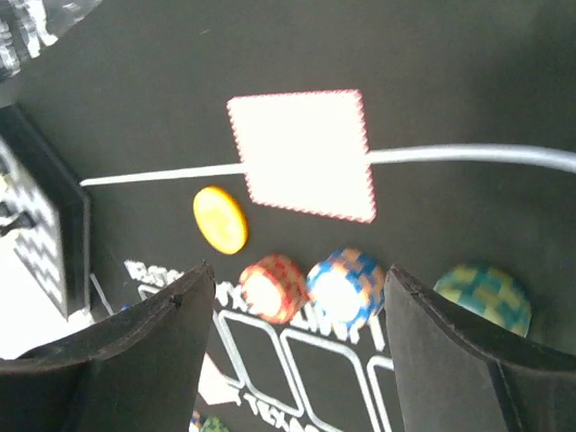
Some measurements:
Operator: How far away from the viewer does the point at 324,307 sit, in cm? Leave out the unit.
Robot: 23.9
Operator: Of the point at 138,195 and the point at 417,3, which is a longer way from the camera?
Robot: point at 138,195
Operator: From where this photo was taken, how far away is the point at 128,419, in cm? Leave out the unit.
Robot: 7.8
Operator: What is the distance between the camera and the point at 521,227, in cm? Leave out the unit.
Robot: 16.0
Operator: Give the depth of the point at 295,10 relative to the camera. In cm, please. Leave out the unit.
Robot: 18.8
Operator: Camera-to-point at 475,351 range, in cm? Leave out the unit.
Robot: 7.5
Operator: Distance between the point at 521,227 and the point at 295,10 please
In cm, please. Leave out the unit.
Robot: 13.2
